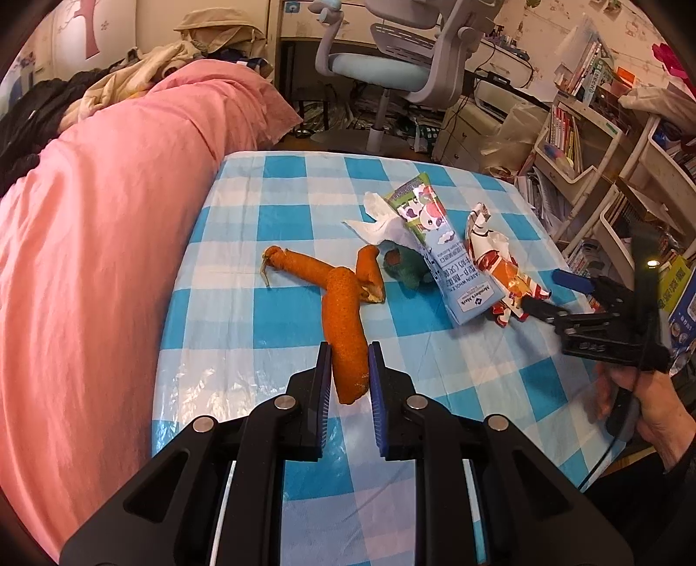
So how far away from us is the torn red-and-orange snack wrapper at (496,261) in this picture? 248 millimetres.
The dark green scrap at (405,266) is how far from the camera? 231 millimetres.
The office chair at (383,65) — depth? 494 millimetres.
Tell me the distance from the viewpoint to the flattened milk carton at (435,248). 196 millimetres.
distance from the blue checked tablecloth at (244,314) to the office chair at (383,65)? 652 millimetres.
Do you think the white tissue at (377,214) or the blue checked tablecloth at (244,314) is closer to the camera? The blue checked tablecloth.
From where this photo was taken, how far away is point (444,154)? 1209 millimetres.
